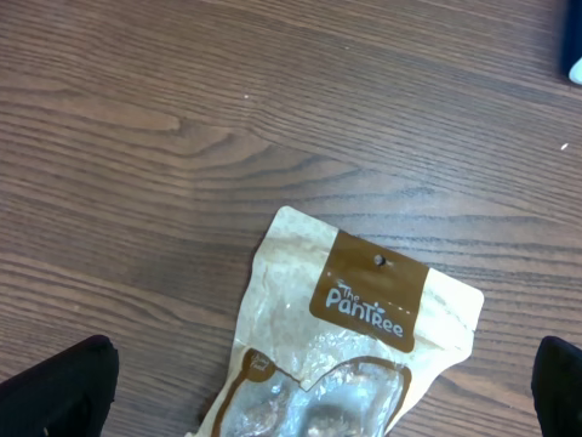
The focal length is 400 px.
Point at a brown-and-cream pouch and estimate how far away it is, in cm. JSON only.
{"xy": [358, 321], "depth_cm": 24.7}
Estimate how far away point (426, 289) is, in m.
0.27
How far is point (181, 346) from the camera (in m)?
0.27
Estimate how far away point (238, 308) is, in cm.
27.6
